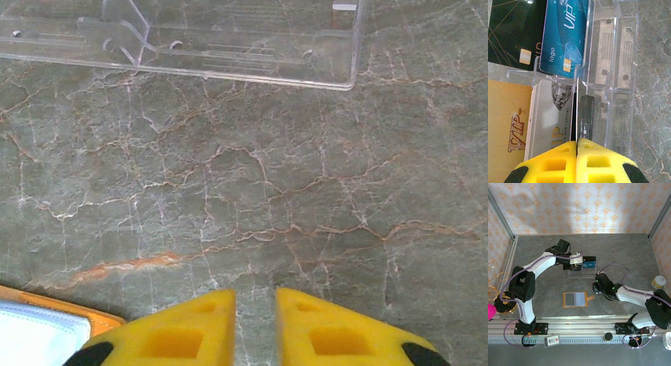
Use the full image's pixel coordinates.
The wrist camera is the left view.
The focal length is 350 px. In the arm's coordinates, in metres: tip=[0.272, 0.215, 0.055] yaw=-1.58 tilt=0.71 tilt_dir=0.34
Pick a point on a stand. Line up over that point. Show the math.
Stand: at (190, 15)
Going straight down, the gripper lands at: (287, 288)
Gap right in the image ≈ -0.043 m
Gap up in the image ≈ 0.121 m
Image right, in the arm's axes = (cos(yaw), sin(yaw)) = (cos(-1.58), sin(-1.58)) = (-0.009, -1.000)
Image up, in the arm's axes = (-sin(yaw), cos(yaw)) = (1.000, -0.009)
Move = gap right · image right + gap up · image up = -0.043 · (-0.009, -1.000) + 0.121 · (1.000, -0.009) = (0.121, 0.042) m
Goal = tip + move = (0.272, 0.215) + (0.121, 0.042) = (0.393, 0.257) m
Length of the move = √(0.121² + 0.042²) = 0.128 m
Lined up before moving (within 0.02 m)? 0.128 ≥ 0.02, so no
